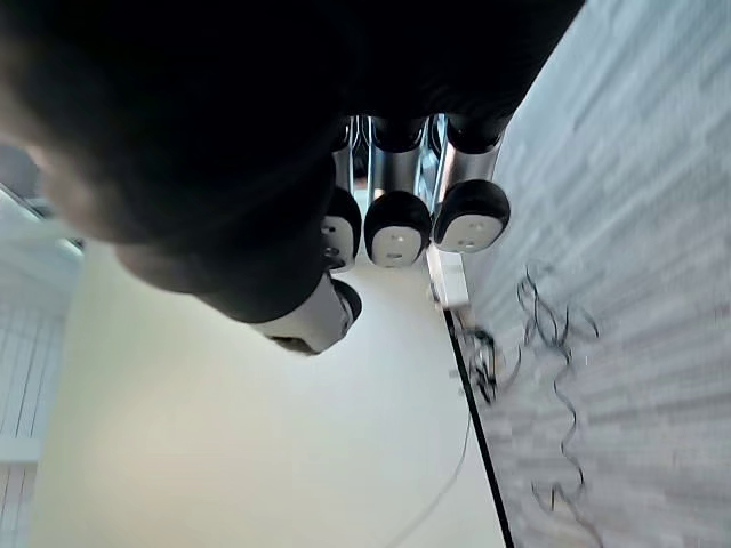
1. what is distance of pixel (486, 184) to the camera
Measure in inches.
4.5
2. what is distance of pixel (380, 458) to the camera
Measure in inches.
65.4
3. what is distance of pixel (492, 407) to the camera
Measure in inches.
62.7
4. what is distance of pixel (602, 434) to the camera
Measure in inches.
37.4
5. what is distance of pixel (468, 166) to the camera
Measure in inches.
4.6
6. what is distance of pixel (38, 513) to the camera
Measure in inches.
61.1
